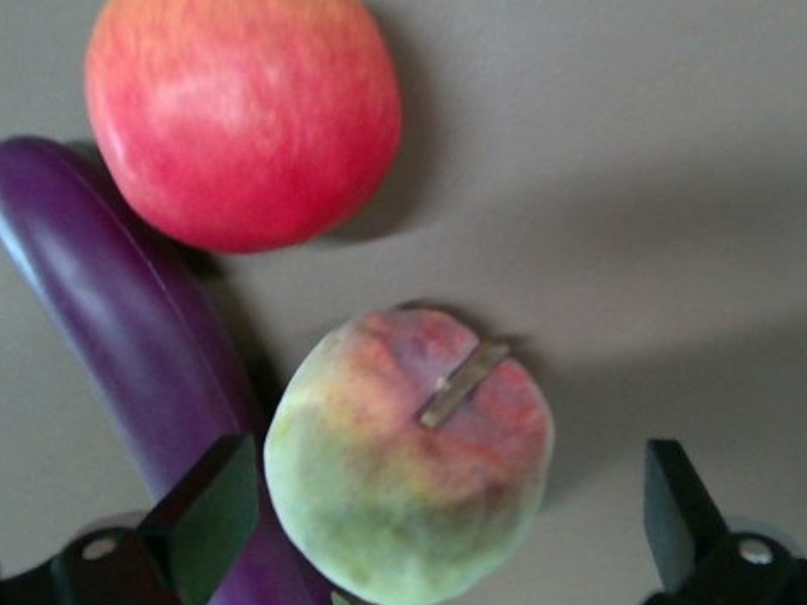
**Question:** Compute the depth of the fruit at (242, 95) in camera coordinates. I need it in centimeters. Use a full sentence.
**Answer:** The camera depth at the fruit at (242, 95) is 14.8 centimeters.

**Question:** I want to know how far the purple eggplant at (112, 283) is from the camera. I need it in centimeters. Use a full sentence.
**Answer:** The z-distance from the camera to the purple eggplant at (112, 283) is 19.1 centimeters.

**Question:** On the wrist camera, does the arm need to shift up or down to be pointed dead at the purple eggplant at (112, 283)? Use a full sentence.
**Answer:** To aim directly at the purple eggplant at (112, 283), the end effector must shift, in its own camera frame, up.

**Question:** Find the gripper displacement, left-right and up-down in the camera view, that aligns it with the fruit at (242, 95). I need it in centimeters. Use a full sentence.
**Answer:** The in-plane displacement between the gripper axis and the fruit at (242, 95) amounts to 4.7 centimeters left and 8.7 centimeters up.

